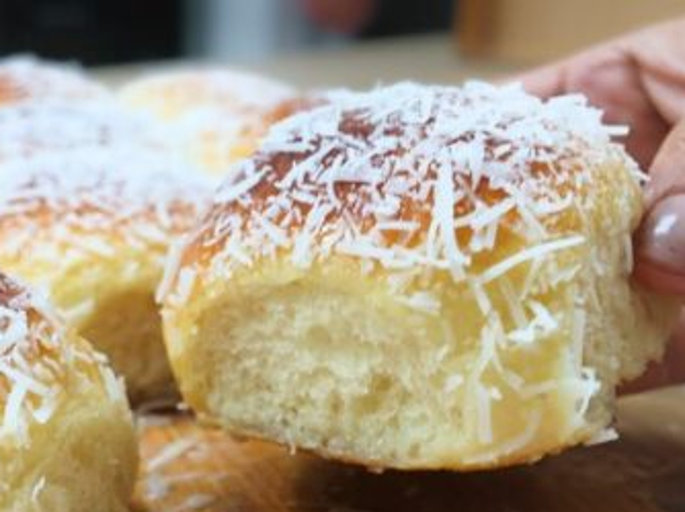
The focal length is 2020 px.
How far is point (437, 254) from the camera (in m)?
0.33
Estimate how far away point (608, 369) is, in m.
0.35
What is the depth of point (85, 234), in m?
0.42
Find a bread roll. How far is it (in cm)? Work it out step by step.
Pixel: (419, 283)
Edge pixels: (165, 320), (628, 250)
Span in the image = sqrt((628 - 165)^2 + (320 - 250)^2) = 468 px
True span: about 7.9 cm
Distance from the camera = focal length * true span / span in the image = 2020 * 7.9 / 468 = 34.1 cm
